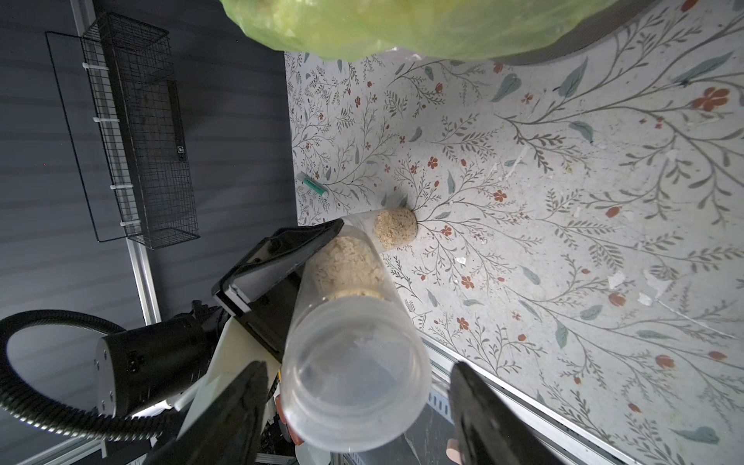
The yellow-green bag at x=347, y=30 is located 0.119 meters from the end effector's fingertips.
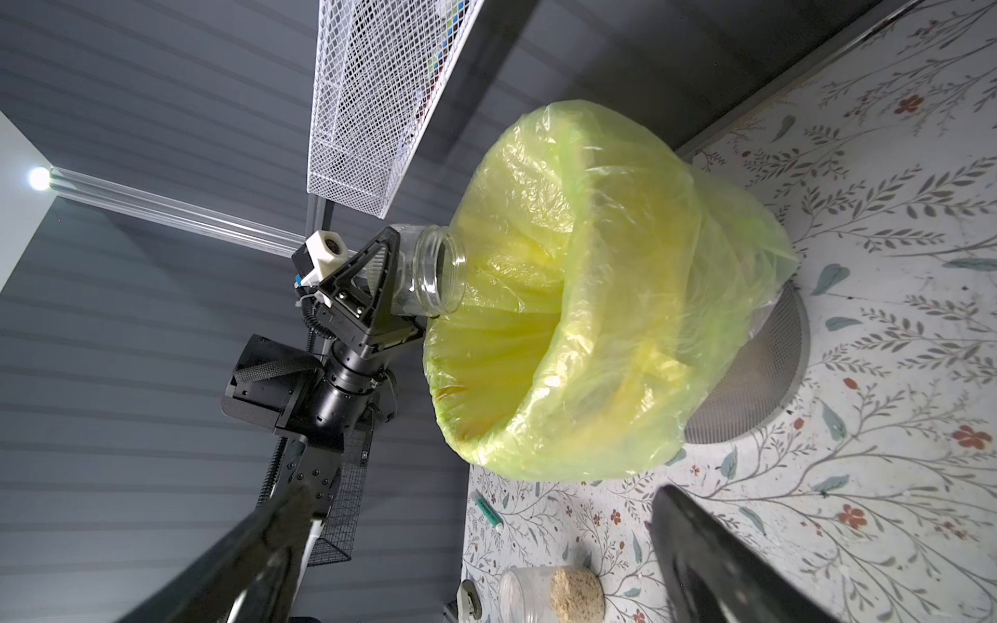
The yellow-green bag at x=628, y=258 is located 0.132 meters from the end effector's fingertips.
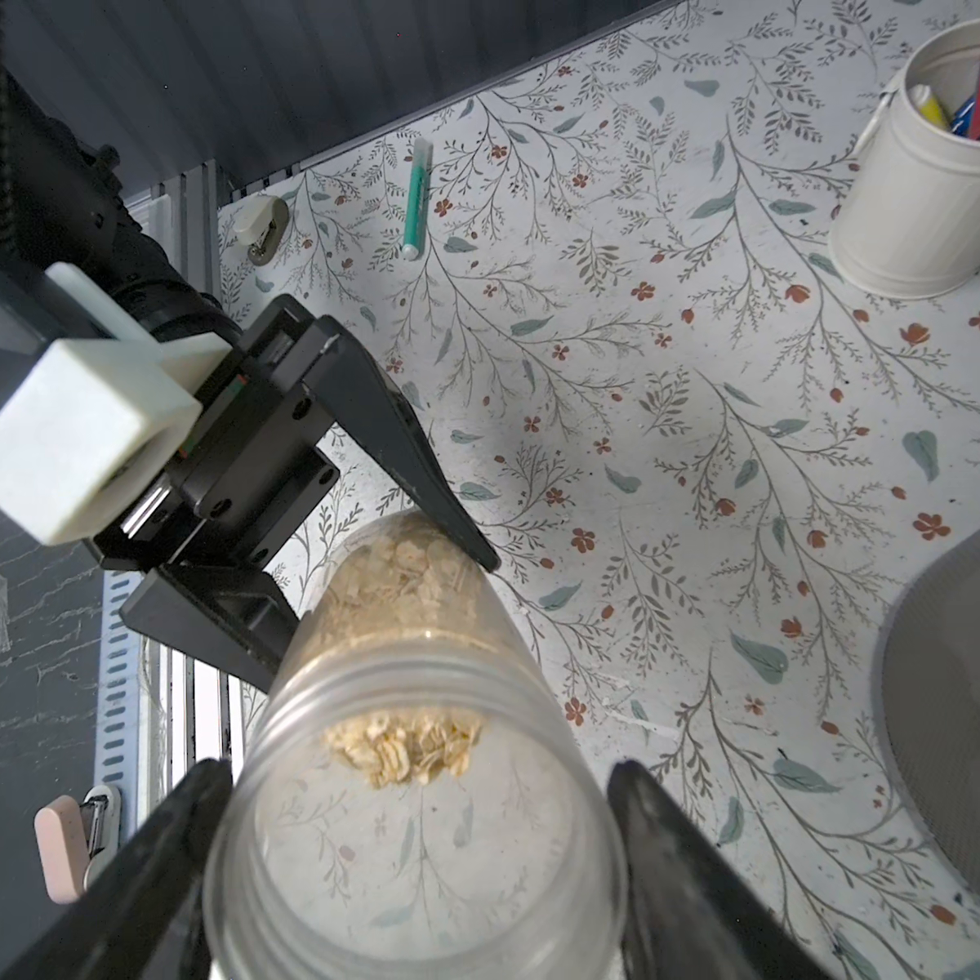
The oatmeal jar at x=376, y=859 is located 0.012 meters from the end effector's fingertips.
